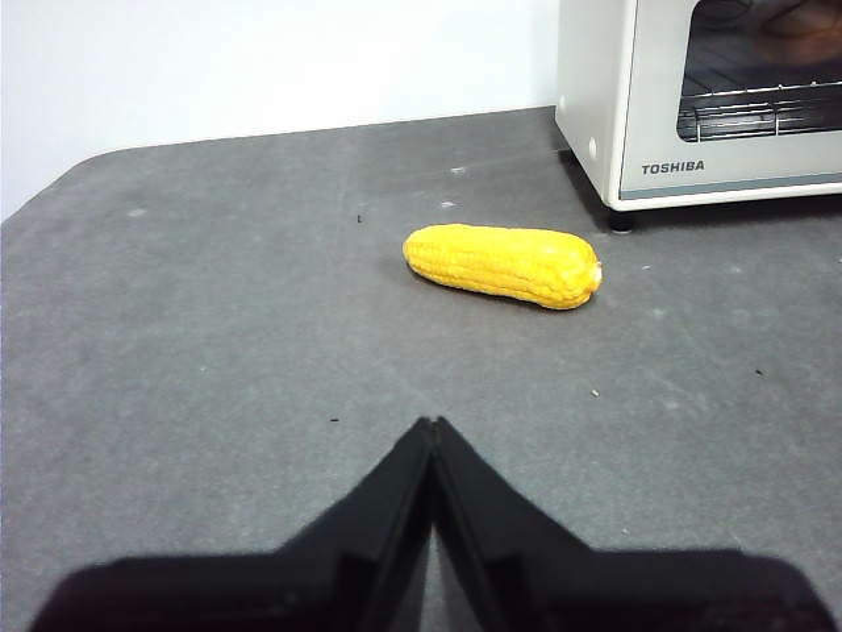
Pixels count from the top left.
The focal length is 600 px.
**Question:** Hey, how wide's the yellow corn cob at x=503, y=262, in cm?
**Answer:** about 4.3 cm

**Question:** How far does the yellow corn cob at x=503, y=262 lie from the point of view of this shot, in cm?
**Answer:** about 35.7 cm

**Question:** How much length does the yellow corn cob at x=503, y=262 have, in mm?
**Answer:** about 132 mm

